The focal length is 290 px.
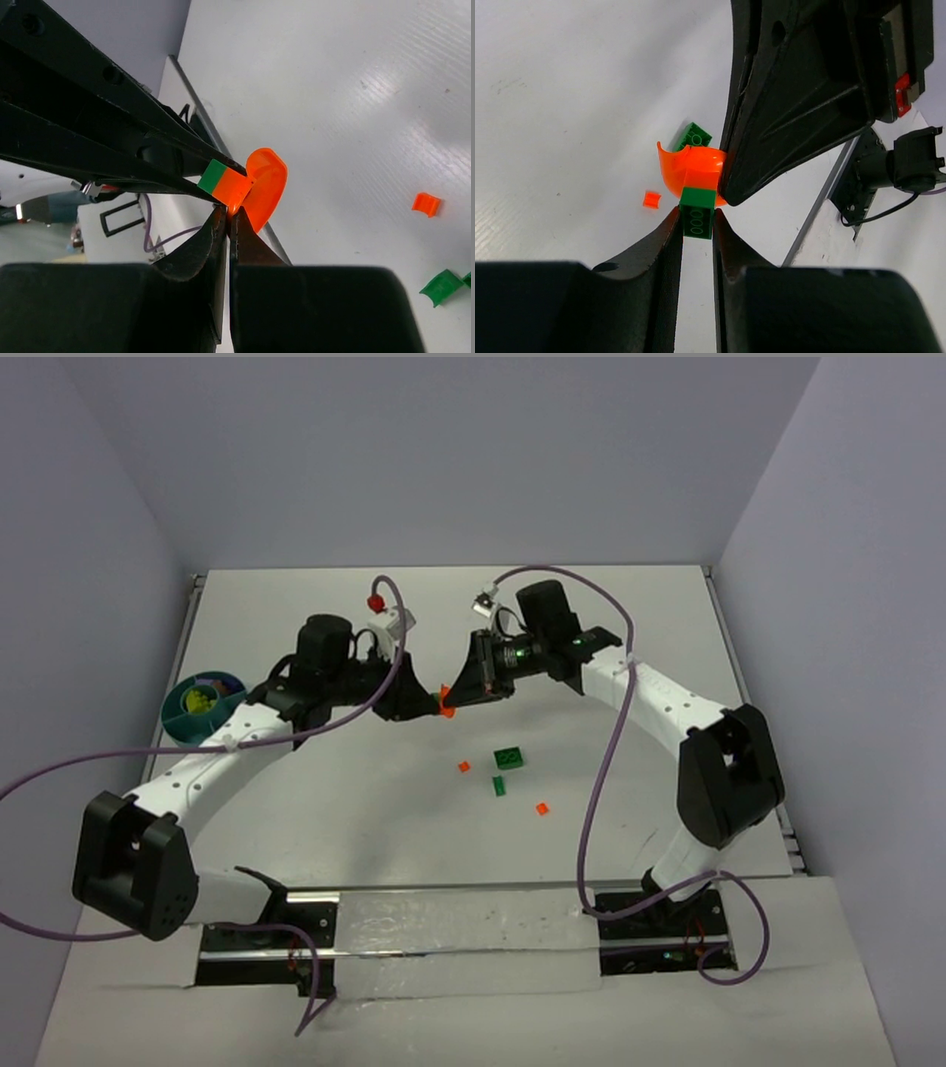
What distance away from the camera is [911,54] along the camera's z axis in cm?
11.2

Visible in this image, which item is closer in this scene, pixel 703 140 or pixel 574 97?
pixel 574 97

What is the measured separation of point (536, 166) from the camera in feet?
0.90

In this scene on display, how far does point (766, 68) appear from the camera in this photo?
11.3 cm

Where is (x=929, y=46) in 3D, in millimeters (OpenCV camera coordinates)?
(87, -52, 113)

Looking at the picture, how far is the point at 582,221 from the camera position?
28.9 cm

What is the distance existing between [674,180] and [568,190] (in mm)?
186

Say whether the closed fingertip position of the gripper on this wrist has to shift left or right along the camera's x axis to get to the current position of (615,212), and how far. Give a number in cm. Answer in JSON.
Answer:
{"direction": "left", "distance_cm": 9.5}

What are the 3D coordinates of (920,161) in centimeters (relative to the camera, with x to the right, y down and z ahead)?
(30.0, -2.3, 40.5)

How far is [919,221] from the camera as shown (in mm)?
637

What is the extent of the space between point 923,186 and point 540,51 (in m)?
0.52

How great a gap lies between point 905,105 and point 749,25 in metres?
0.08

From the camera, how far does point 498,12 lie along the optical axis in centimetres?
27.7

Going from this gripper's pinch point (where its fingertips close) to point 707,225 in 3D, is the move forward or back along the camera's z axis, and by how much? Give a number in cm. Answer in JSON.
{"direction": "back", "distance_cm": 3.3}

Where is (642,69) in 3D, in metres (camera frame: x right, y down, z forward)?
(-0.081, -0.130, 0.345)

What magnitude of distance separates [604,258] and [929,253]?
0.69 metres

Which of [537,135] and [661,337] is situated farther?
[537,135]

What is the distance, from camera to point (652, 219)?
1.069 ft

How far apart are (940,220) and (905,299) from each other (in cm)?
84.7

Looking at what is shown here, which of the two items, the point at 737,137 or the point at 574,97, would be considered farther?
the point at 574,97

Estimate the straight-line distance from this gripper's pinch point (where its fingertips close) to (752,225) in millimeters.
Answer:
259

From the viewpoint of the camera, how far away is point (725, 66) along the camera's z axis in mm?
411

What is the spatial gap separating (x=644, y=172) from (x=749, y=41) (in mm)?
232

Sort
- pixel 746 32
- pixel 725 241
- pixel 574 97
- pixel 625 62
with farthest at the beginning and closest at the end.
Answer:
pixel 625 62 → pixel 574 97 → pixel 746 32 → pixel 725 241

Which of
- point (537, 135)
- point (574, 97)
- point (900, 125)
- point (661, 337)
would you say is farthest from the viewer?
point (900, 125)

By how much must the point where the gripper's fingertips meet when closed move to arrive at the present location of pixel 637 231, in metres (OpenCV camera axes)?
(-0.073, 0.040, 0.166)

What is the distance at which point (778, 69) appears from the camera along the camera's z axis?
0.11 metres
